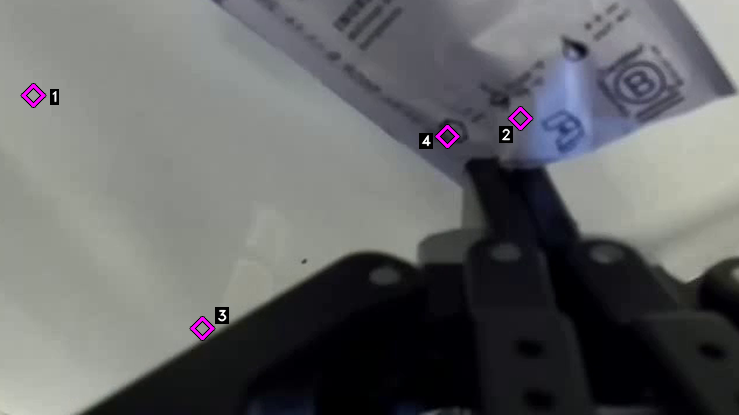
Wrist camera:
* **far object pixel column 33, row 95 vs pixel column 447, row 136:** pixel column 33, row 95
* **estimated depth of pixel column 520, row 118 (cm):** 16
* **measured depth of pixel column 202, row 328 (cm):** 28
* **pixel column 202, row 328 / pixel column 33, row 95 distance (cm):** 9
